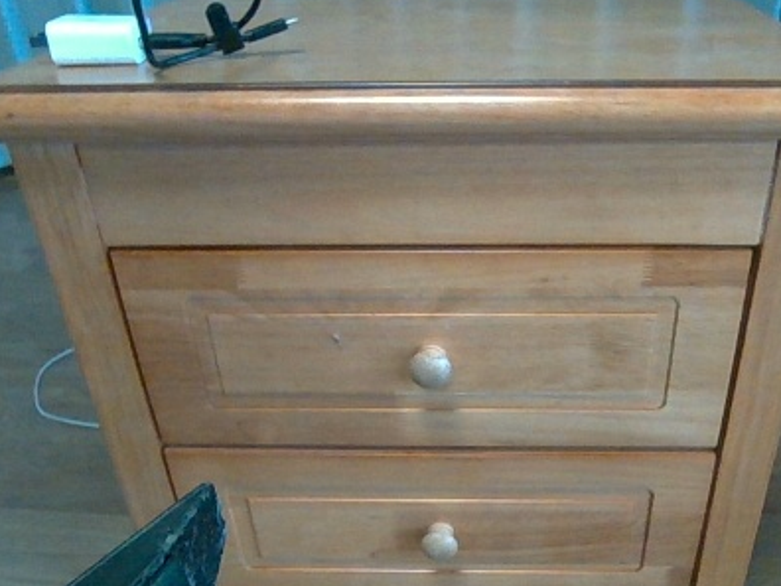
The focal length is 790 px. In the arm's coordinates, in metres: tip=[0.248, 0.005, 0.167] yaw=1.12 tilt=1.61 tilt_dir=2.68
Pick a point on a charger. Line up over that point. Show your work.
Charger: pixel (95, 36)
Going straight down, the gripper lands: below the picture
Gap right in the picture ≈ -0.211 m
Gap up in the picture ≈ 0.371 m
Picture right, in the arm's axes = (cos(yaw), sin(yaw)) = (cos(1.12), sin(1.12)) = (0.436, 0.900)
Picture up, in the arm's axes = (-sin(yaw), cos(yaw)) = (-0.900, 0.436)
Move = gap right × picture right + gap up × picture up = -0.211 × (0.436, 0.900) + 0.371 × (-0.900, 0.436) = (-0.426, -0.028) m
Target = tip + move = (0.248, 0.005) + (-0.426, -0.028) = (-0.178, -0.023) m
Length of the move = √((-0.426)² + (-0.028)²) = 0.427 m
Already lined up (within 0.02 m)? 0.427 ≥ 0.02, so no
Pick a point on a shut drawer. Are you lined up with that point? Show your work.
Shut drawer: pixel (430, 350)
Going straight down, the gripper lands: below the picture
Gap right in the picture ≈ -0.036 m
Gap up in the picture ≈ 0.334 m
Picture right, in the arm's axes = (cos(yaw), sin(yaw)) = (cos(1.12), sin(1.12)) = (0.436, 0.900)
Picture up, in the arm's axes = (-sin(yaw), cos(yaw)) = (-0.900, 0.436)
Move = gap right × picture right + gap up × picture up = -0.036 × (0.436, 0.900) + 0.334 × (-0.900, 0.436) = (-0.316, 0.113) m
Target = tip + move = (0.248, 0.005) + (-0.316, 0.113) = (-0.068, 0.118) m
Length of the move = √((-0.316)² + 0.113²) = 0.336 m
Lined up (within 0.02 m)? 0.336 ≥ 0.02, so no
